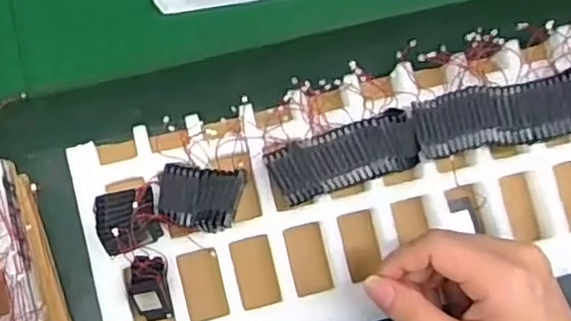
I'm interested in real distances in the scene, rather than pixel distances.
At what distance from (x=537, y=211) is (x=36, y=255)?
0.328 meters

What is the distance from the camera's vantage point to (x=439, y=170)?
410 millimetres

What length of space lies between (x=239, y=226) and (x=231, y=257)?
0.021 metres

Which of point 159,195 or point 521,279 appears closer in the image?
point 521,279

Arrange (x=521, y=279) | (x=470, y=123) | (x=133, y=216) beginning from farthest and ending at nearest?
1. (x=470, y=123)
2. (x=133, y=216)
3. (x=521, y=279)

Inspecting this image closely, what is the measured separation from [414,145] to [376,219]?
5.1 cm

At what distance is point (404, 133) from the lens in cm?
39.4

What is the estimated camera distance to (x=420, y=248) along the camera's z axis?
344mm

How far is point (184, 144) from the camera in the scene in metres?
0.383

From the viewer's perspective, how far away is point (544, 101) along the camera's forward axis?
0.401 metres

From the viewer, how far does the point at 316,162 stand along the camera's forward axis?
390 mm

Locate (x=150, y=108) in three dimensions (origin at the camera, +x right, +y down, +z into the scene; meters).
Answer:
(-0.092, -0.035, 0.418)

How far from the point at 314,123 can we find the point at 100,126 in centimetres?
14.2

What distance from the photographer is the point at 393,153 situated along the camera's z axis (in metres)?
0.390

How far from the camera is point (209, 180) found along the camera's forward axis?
37.1cm

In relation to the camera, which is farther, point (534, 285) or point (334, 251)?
point (334, 251)

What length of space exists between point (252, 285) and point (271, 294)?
0.045ft

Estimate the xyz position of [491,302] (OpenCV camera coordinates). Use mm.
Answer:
(104, 74, 331)

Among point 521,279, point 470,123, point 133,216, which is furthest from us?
point 470,123

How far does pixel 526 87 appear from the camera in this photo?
1.312 ft

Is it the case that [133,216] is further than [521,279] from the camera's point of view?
Yes

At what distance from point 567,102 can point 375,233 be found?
0.441 ft

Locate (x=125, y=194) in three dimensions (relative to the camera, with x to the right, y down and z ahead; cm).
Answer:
(-9.8, 2.1, 37.0)
